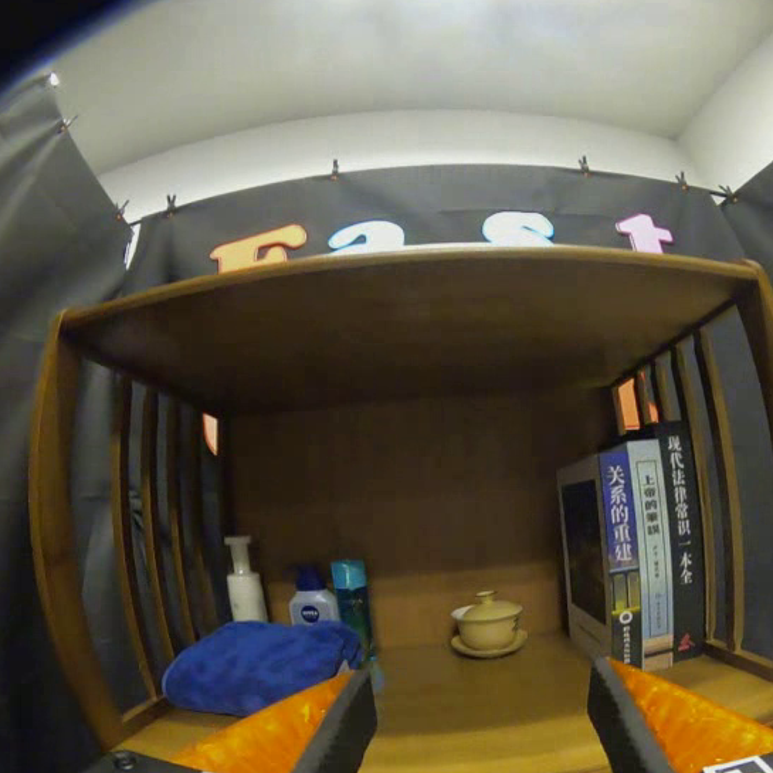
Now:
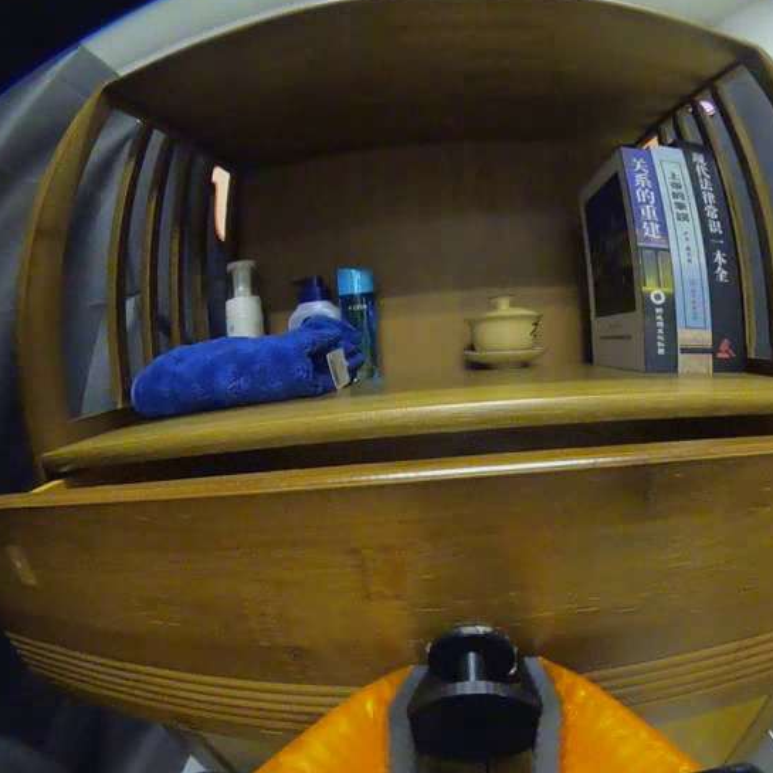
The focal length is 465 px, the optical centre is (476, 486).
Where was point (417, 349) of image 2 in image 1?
[408, 626]
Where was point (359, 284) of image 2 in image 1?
[353, 578]
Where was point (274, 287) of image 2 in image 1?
[270, 558]
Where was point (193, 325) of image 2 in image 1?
[198, 591]
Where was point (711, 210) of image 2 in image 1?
[681, 509]
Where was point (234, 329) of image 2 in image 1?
[239, 608]
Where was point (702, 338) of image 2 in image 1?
[665, 641]
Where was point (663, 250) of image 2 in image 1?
[633, 571]
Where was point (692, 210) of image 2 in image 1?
[663, 516]
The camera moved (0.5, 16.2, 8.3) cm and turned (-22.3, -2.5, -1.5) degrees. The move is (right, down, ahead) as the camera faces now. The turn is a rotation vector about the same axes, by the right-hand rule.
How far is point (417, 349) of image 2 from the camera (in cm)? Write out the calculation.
In image 1: (408, 626)
Lens distortion: too large to triangulate
Estimated depth ~ 54.5 cm
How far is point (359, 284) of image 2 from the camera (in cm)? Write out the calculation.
In image 1: (353, 578)
Lens distortion: too large to triangulate
Estimated depth ~ 45.6 cm
